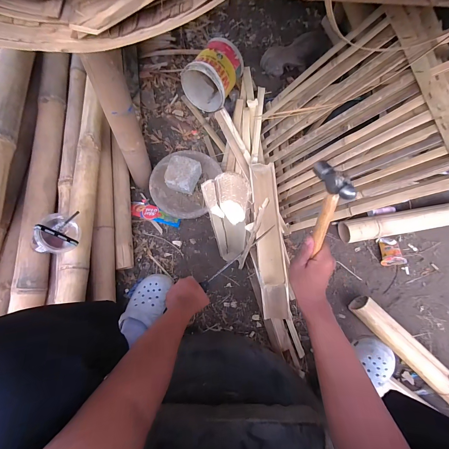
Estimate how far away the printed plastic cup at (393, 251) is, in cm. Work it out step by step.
Edges: (380, 262), (407, 262)
True size ≈ 9.1 cm
Size in pixels = 407 − 380 = 27 px
Focal length ≈ 240 px
Distance from the camera = focal length × true size ÷ size in pixels = 240 × 9.1 ÷ 27 = 80.9 cm
